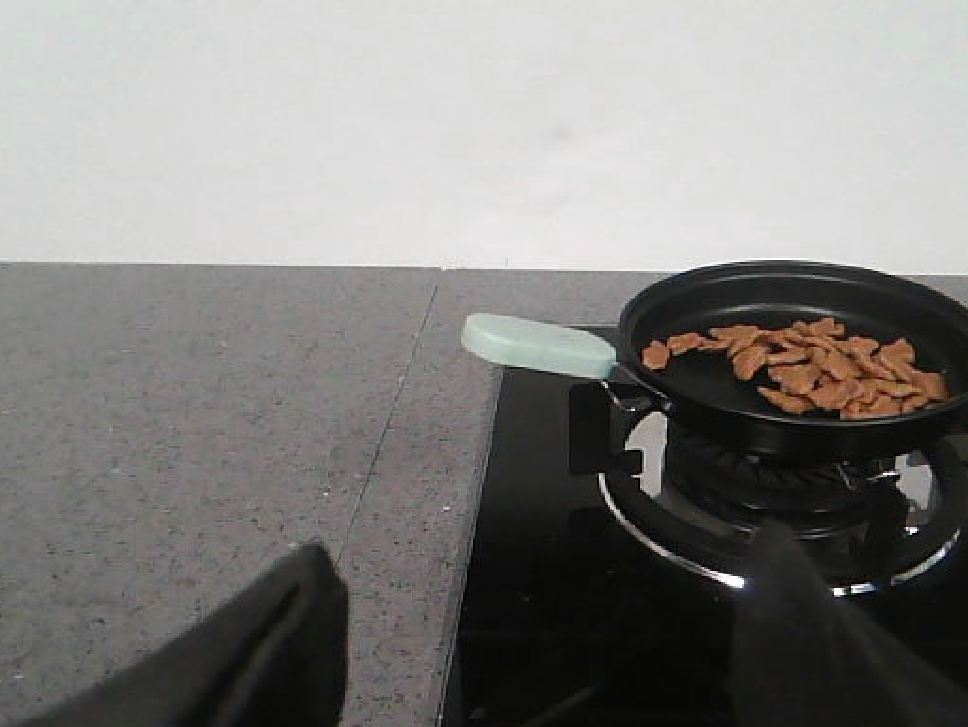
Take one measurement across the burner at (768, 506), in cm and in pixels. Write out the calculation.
Physical size: about 16.2 cm
Endpoints: (602, 490), (958, 526)
Size in the image = sqrt((958 - 602)^2 + (526 - 490)^2) = 358 px
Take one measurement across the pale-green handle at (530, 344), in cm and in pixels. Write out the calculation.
Physical size: about 6.2 cm
Endpoints: (462, 332), (614, 360)
Size in the image = sqrt((614 - 462)^2 + (360 - 332)^2) = 155 px
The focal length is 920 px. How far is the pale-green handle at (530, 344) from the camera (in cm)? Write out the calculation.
Distance from the camera = focal length * physical size / size in the image = 920 * 6.2 / 155 = 36.8 cm
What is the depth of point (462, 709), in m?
0.35
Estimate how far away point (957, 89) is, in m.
0.63
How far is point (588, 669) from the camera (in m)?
0.36
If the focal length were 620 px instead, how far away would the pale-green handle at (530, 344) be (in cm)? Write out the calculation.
Distance from the camera = focal length * physical size / size in the image = 620 * 6.2 / 155 = 24.8 cm
